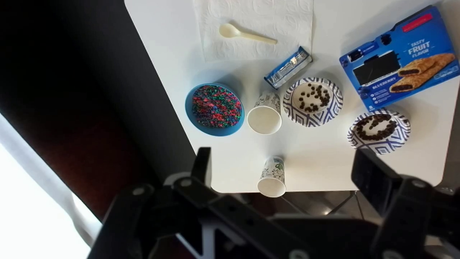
Question: Depth of the patterned paper bowl at (309, 118) from the viewer?
[A] 0.737 m
[B] 1.371 m
Answer: A

Question: What would you say the width of the cup at (270, 184) is?
[A] 0.071 m
[B] 0.042 m
Answer: A

Question: Let me know the length of the cup at (270, 184).
[A] 0.188 m
[B] 0.130 m
Answer: B

